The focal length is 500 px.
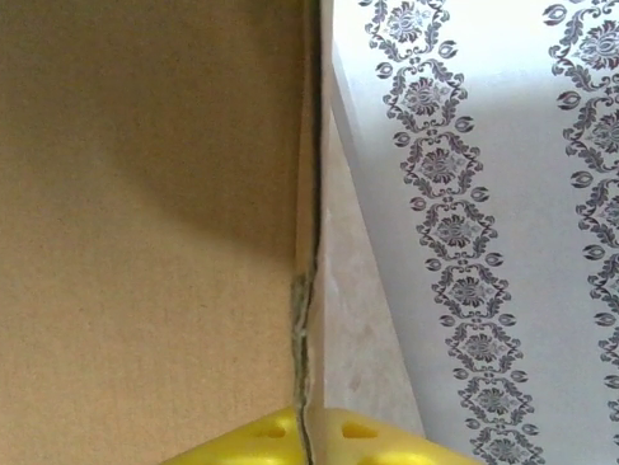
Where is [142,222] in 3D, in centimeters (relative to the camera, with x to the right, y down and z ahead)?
(-3.5, -0.2, 10.5)

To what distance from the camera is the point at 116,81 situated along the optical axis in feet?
0.317

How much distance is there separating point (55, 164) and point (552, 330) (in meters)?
0.429

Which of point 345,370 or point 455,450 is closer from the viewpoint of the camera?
point 345,370

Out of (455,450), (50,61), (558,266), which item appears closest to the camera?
(50,61)

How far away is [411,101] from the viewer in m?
0.423

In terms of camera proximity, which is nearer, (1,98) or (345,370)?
(1,98)

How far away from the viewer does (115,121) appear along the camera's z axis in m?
0.099

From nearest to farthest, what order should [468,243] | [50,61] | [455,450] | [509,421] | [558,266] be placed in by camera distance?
[50,61] → [558,266] → [468,243] → [509,421] → [455,450]

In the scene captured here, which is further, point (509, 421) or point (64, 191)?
point (509, 421)

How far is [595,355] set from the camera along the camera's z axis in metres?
0.417

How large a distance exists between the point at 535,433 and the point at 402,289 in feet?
0.616

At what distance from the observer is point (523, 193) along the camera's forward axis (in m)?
0.403

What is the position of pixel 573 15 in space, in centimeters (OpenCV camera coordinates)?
(18.1, -14.8, 34.3)

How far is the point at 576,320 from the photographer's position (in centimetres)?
41.5

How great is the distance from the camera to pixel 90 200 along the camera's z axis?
0.106 metres

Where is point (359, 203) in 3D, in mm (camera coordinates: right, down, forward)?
(46, -27, 470)

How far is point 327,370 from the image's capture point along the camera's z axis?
388 millimetres

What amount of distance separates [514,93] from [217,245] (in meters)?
0.344

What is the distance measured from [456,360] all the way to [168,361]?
16.75 inches

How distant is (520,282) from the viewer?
42.9cm

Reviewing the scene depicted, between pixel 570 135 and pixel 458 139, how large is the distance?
8.3 centimetres

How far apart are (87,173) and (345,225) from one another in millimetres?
336
